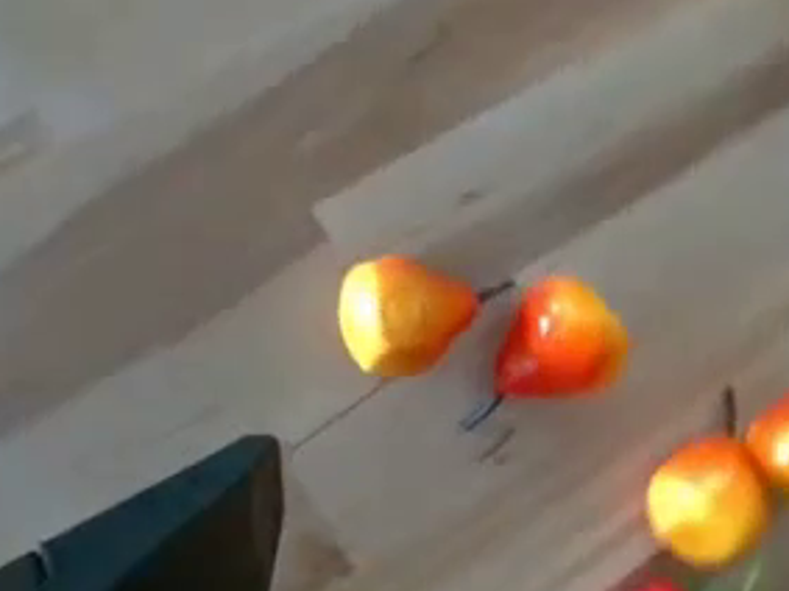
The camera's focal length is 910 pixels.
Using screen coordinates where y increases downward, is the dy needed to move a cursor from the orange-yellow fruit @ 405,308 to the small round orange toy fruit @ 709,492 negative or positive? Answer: positive
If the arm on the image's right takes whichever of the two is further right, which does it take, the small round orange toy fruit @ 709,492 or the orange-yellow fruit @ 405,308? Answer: the small round orange toy fruit
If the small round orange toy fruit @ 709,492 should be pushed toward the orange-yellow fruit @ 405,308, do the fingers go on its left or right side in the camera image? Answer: right
